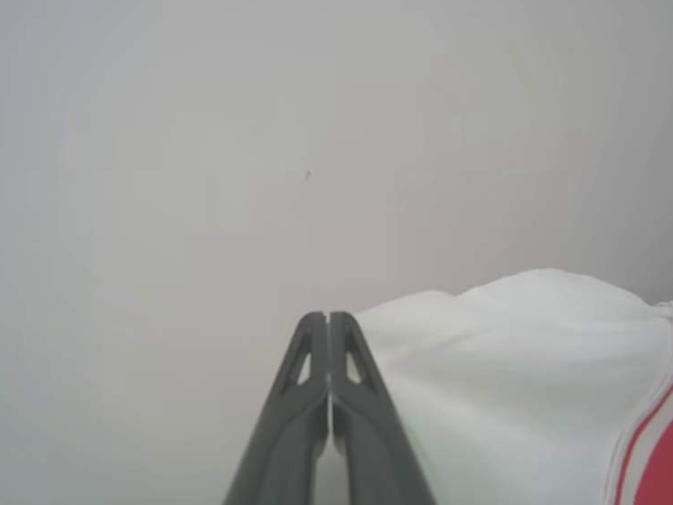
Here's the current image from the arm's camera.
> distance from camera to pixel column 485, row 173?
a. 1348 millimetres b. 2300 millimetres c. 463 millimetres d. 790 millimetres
c
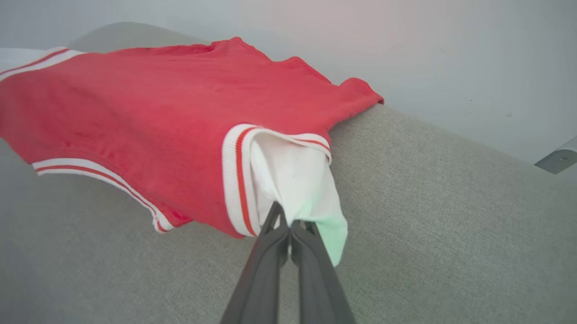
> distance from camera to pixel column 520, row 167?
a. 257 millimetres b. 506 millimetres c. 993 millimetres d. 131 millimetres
a
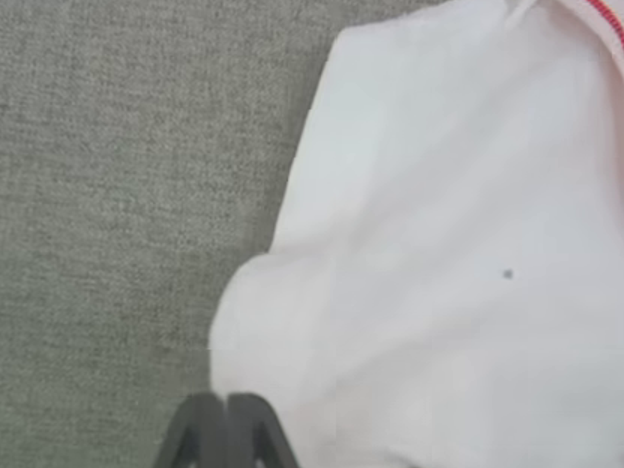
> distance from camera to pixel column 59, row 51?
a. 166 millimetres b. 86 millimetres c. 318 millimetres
a
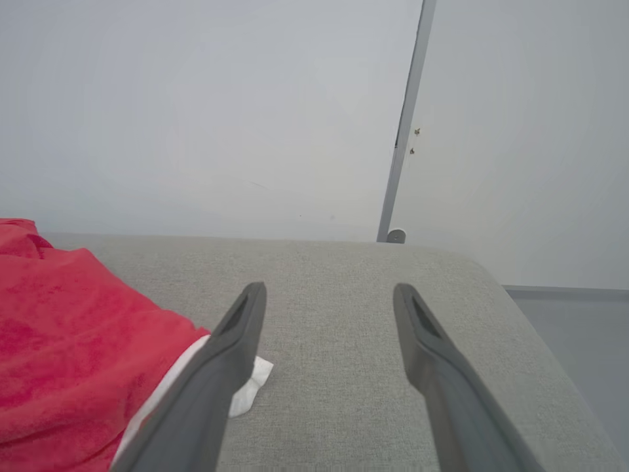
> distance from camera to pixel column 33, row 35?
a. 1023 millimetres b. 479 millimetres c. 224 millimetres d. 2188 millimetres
b
